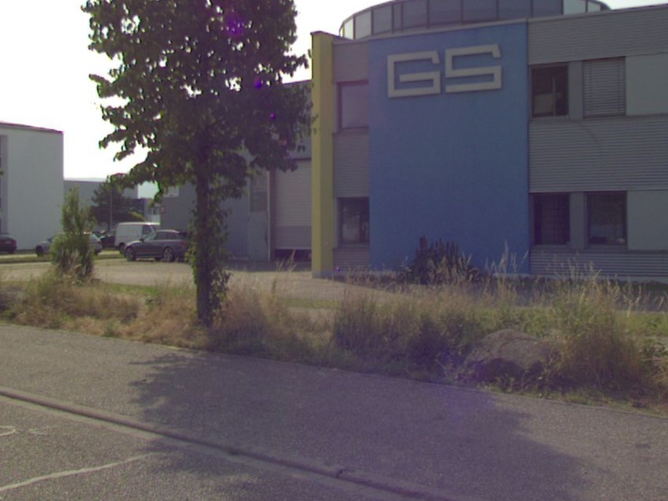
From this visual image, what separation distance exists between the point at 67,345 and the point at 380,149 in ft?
47.3

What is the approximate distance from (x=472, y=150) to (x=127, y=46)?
1388 centimetres

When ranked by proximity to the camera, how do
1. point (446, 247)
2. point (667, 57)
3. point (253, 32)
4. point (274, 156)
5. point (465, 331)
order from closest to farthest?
1. point (465, 331)
2. point (253, 32)
3. point (274, 156)
4. point (667, 57)
5. point (446, 247)

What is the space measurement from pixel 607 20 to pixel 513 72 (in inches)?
103

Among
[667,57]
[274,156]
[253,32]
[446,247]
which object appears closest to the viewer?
[253,32]

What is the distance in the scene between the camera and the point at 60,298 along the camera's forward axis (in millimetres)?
13285

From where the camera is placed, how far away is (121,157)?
36.1ft

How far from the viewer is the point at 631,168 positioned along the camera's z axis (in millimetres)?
21265

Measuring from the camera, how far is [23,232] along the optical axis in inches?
2537

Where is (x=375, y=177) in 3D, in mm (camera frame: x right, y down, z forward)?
(1179, -2035, 23982)

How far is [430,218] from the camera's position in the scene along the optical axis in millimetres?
23350

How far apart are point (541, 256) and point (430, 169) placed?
3.76 metres

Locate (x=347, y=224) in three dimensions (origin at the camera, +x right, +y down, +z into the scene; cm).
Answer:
(41, -78, 2532)

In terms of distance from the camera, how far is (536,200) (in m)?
22.4

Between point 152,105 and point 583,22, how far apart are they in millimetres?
14685

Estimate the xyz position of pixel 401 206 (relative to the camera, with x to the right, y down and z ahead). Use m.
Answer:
(1.89, -1.24, 23.68)

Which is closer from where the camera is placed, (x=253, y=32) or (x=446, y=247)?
(x=253, y=32)

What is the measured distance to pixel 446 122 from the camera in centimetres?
2308

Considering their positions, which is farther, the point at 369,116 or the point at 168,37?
the point at 369,116

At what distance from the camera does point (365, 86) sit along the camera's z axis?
2433 cm

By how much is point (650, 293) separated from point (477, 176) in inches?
219

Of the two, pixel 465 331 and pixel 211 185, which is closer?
pixel 465 331

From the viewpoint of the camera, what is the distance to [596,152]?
2157cm
